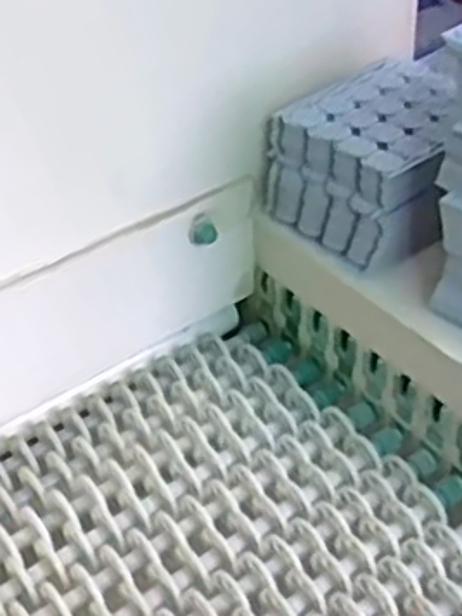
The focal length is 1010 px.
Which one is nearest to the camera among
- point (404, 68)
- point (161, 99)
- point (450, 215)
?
point (450, 215)

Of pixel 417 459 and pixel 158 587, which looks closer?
pixel 158 587

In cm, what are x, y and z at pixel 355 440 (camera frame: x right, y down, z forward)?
(9.9, 10.5, 79.1)

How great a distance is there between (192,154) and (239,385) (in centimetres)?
19.4

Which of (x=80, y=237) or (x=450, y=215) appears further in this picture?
(x=80, y=237)

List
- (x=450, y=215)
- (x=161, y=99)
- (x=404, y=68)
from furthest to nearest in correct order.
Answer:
(x=404, y=68), (x=161, y=99), (x=450, y=215)

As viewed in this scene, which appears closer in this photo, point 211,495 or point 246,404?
point 211,495

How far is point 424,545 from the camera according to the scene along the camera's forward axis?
2.322ft

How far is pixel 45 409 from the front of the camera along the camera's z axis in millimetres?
853

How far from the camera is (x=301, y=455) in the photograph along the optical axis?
30.83 inches

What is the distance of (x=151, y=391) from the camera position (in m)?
0.853

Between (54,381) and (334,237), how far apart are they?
0.263m

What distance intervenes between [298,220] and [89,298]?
0.186 m

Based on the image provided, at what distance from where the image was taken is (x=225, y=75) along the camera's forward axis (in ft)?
2.581

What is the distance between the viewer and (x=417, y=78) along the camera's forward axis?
32.99 inches

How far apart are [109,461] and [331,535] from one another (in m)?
0.185

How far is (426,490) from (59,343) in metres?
0.325

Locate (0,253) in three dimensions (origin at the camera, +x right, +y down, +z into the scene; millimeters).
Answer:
(-172, -40, 782)

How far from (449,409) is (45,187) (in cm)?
34.1

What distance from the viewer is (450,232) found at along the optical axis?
70.5 centimetres

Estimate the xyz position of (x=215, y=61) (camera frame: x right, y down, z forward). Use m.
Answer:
(-0.011, -0.185, 0.776)

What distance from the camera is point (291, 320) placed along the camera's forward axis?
2.880 ft

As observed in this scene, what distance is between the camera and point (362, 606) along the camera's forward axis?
2.211 ft
